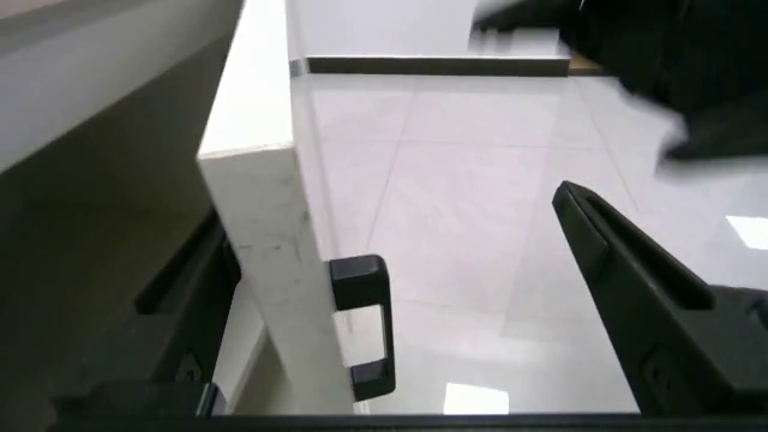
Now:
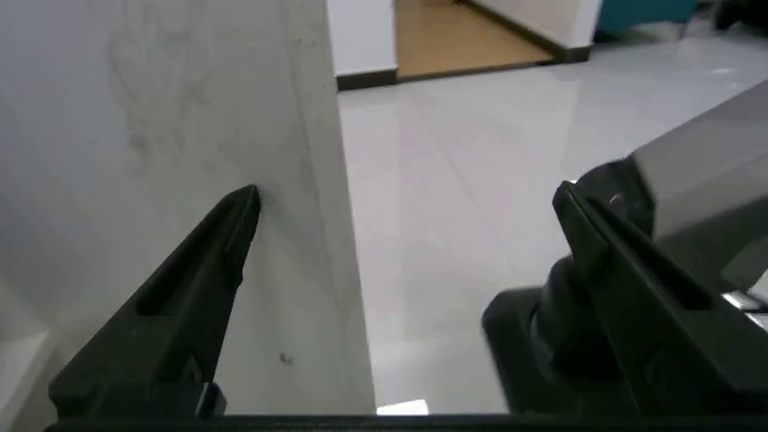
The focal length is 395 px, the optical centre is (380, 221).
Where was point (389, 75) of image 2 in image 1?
[558, 66]
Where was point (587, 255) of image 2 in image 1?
on the gripper
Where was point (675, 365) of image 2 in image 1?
on the gripper
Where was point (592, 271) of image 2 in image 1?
on the gripper
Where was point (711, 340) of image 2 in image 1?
on the gripper
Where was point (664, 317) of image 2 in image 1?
on the gripper
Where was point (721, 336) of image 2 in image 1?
on the gripper
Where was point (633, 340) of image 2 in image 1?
on the gripper
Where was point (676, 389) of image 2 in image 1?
on the gripper
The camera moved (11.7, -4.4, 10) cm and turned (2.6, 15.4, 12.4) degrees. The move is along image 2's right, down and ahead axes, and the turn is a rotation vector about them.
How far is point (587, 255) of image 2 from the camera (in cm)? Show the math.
Match in image 1: it moves with the camera, so can't triangulate
Depth ≈ 10.8 cm
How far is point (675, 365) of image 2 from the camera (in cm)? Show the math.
Match in image 1: it moves with the camera, so can't triangulate
Depth ≈ 7.5 cm
